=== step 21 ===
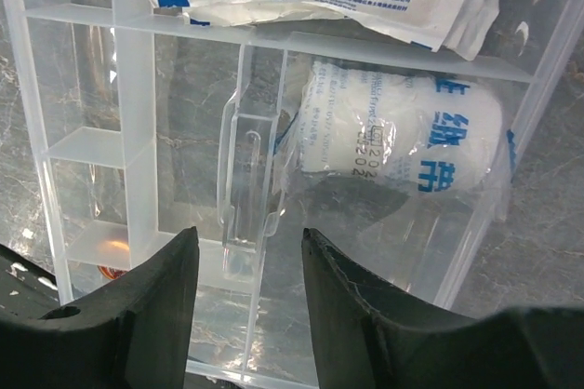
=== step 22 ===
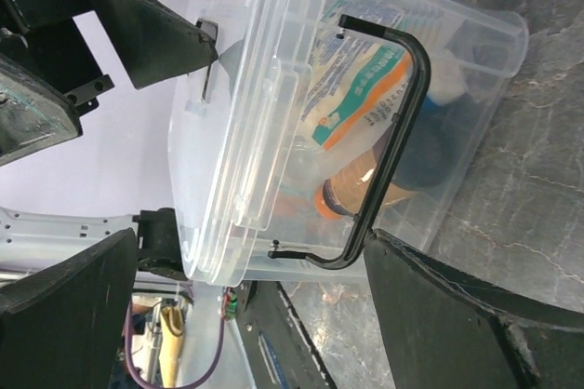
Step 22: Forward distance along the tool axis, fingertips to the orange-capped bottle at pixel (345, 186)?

56 mm

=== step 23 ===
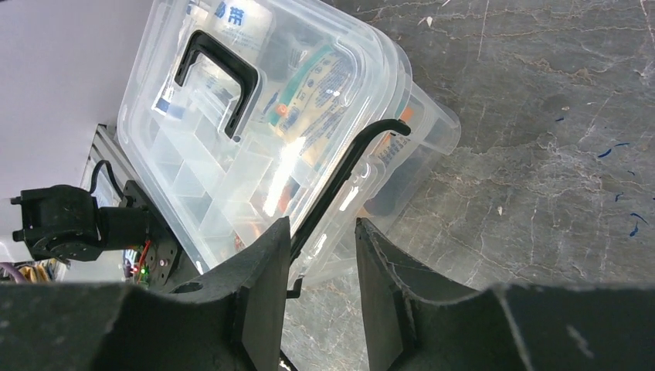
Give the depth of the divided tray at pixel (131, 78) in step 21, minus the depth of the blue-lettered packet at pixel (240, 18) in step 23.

-52 mm

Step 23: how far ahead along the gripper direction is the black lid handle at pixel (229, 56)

103 mm

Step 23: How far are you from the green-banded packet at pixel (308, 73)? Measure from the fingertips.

76 mm

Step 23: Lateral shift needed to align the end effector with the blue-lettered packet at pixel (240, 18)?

left 50 mm

